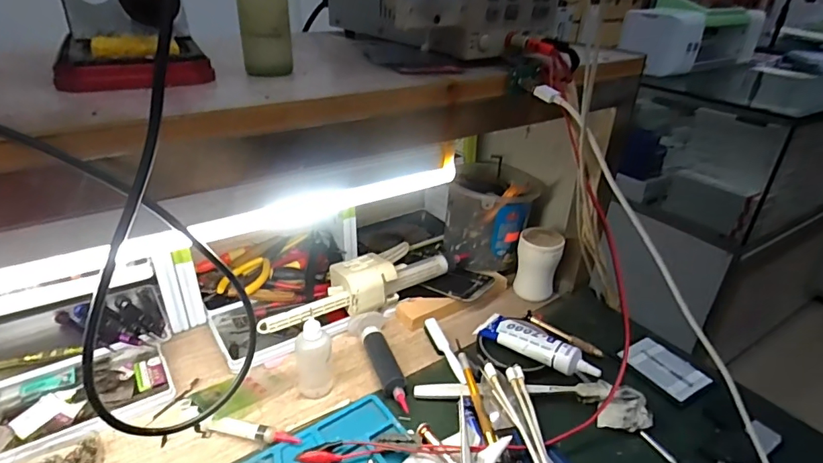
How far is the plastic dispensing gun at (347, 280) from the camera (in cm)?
57.5
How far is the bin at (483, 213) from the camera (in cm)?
66.0
